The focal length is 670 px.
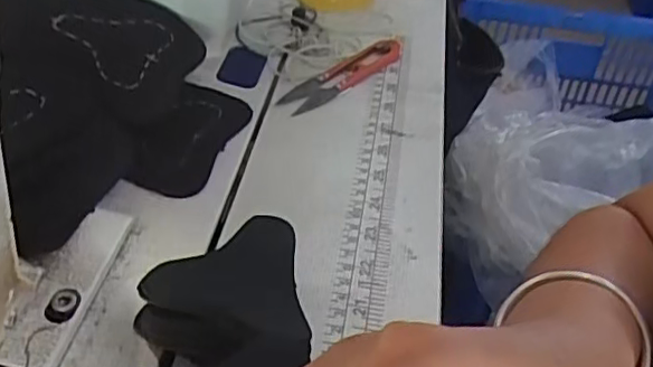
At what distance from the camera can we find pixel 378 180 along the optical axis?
1.316 feet

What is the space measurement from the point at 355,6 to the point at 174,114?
26.3cm

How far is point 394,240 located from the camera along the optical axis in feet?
1.182

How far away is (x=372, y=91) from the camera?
48.8cm

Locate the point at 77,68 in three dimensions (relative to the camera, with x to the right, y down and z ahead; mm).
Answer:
(-130, -60, 349)

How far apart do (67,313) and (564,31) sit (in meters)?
1.126

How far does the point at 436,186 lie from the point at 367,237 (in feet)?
0.212

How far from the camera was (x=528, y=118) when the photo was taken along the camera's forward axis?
766mm

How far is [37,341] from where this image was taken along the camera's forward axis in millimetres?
268

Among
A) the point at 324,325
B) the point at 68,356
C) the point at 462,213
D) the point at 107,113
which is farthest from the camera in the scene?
the point at 462,213

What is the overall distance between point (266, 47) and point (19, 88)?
21.8cm

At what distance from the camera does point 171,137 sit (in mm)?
387

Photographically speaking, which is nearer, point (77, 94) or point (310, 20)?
point (77, 94)

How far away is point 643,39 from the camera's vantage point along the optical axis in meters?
1.217

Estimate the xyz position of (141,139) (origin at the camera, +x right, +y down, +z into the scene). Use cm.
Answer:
(-10.2, -2.4, 36.7)

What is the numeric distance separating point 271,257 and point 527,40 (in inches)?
40.97

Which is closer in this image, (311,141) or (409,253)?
(409,253)

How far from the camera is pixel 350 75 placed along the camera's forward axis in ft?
1.630

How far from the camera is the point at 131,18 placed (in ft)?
1.339

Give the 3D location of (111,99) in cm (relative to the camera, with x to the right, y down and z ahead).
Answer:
(-11.5, -4.5, 35.6)

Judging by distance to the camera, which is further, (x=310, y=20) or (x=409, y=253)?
(x=310, y=20)

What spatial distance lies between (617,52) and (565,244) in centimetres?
102.4

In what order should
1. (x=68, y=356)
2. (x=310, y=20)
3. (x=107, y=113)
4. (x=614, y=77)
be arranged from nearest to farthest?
1. (x=68, y=356)
2. (x=107, y=113)
3. (x=310, y=20)
4. (x=614, y=77)
